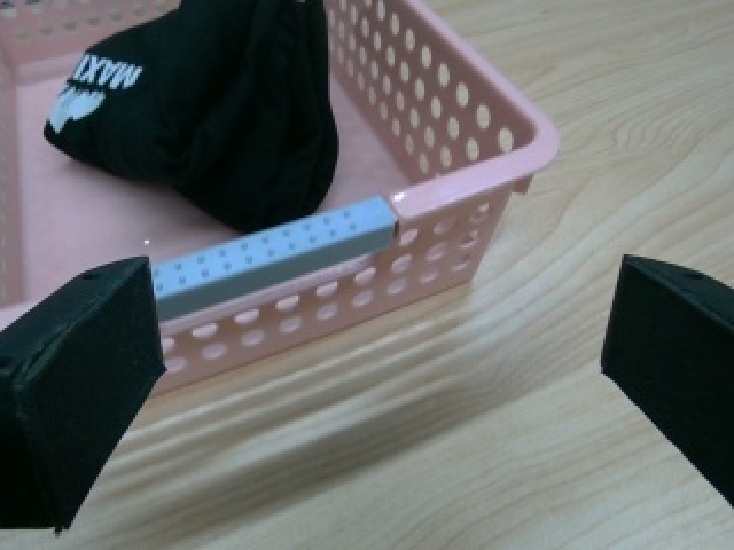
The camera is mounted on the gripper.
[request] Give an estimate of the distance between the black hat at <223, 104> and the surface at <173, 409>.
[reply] 4.7 inches
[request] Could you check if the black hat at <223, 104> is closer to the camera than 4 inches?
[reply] No
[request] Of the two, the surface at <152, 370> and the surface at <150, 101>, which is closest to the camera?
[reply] The surface at <152, 370>
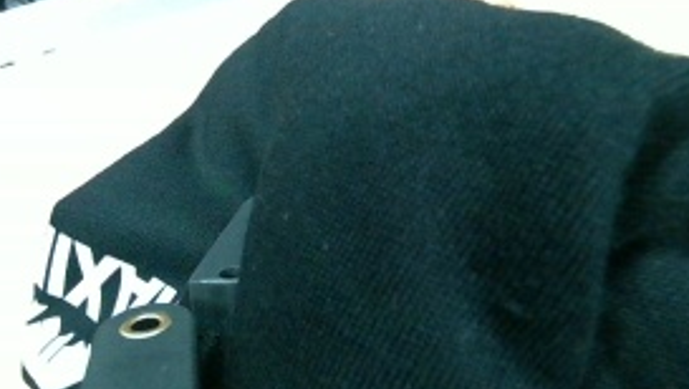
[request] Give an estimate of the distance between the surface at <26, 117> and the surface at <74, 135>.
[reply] 0.7 inches
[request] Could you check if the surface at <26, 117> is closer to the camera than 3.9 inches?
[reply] No
